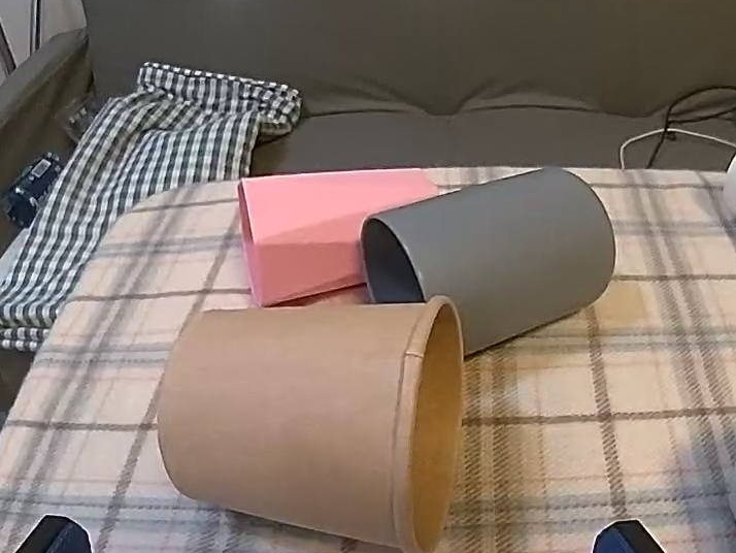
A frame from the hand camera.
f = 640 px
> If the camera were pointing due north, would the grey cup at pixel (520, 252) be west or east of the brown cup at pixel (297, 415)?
east
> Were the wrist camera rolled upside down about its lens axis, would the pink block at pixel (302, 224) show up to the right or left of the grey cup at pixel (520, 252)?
right
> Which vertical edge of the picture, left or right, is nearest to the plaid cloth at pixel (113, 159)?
left
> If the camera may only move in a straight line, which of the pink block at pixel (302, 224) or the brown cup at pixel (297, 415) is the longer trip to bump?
the pink block
